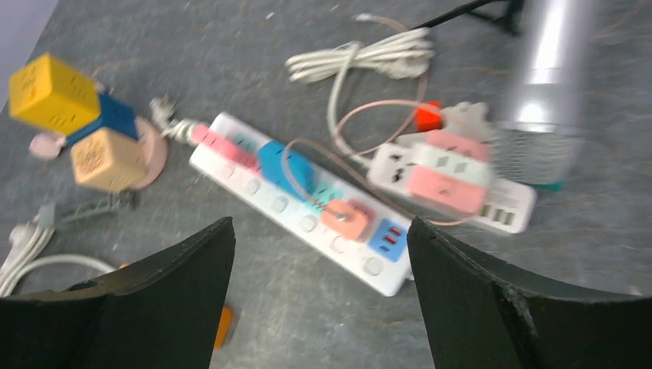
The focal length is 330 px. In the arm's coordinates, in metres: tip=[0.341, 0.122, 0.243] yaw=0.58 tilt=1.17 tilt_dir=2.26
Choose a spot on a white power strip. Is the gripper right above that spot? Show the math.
White power strip: at (374, 260)
Going straight down, the gripper lands at: (373, 252)
Offset right in the image ≈ 0.001 m
Offset up in the image ≈ -0.008 m
Image right, in the arm's axes = (cos(yaw), sin(yaw)) = (cos(0.58), sin(0.58)) = (0.836, 0.548)
Image up, in the arm's axes = (-sin(yaw), cos(yaw)) = (-0.548, 0.836)
Move = offset right · image right + offset up · image up = 0.001 · (0.836, 0.548) + (-0.008) · (-0.548, 0.836) = (0.005, -0.006) m
Target = tip + move = (0.341, 0.122) + (0.005, -0.006) = (0.346, 0.116) m
Length of the move = √(0.005² + (-0.006)²) = 0.008 m
Lined up (within 0.02 m)? 0.008 < 0.02, so yes
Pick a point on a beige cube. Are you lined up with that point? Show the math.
Beige cube: at (107, 157)
Going straight down, the gripper lands at: (373, 252)
Offset right in the image ≈ -0.302 m
Offset up in the image ≈ 0.113 m
Image right, in the arm's axes = (cos(yaw), sin(yaw)) = (cos(0.58), sin(0.58)) = (0.836, 0.548)
Image up, in the arm's axes = (-sin(yaw), cos(yaw)) = (-0.548, 0.836)
Move = offset right · image right + offset up · image up = -0.302 · (0.836, 0.548) + 0.113 · (-0.548, 0.836) = (-0.314, -0.071) m
Target = tip + move = (0.341, 0.122) + (-0.314, -0.071) = (0.027, 0.051) m
Length of the move = √((-0.314)² + (-0.071)²) = 0.322 m
Lined up (within 0.02 m)? 0.322 ≥ 0.02, so no
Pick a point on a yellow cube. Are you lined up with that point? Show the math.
Yellow cube: at (53, 95)
Going straight down, the gripper lands at: (373, 252)
Offset right in the image ≈ -0.325 m
Offset up in the image ≈ 0.166 m
Image right, in the arm's axes = (cos(yaw), sin(yaw)) = (cos(0.58), sin(0.58)) = (0.836, 0.548)
Image up, in the arm's axes = (-sin(yaw), cos(yaw)) = (-0.548, 0.836)
Move = offset right · image right + offset up · image up = -0.325 · (0.836, 0.548) + 0.166 · (-0.548, 0.836) = (-0.363, -0.039) m
Target = tip + move = (0.341, 0.122) + (-0.363, -0.039) = (-0.022, 0.083) m
Length of the move = √((-0.363)² + (-0.039)²) = 0.365 m
Lined up (within 0.02 m)? 0.365 ≥ 0.02, so no
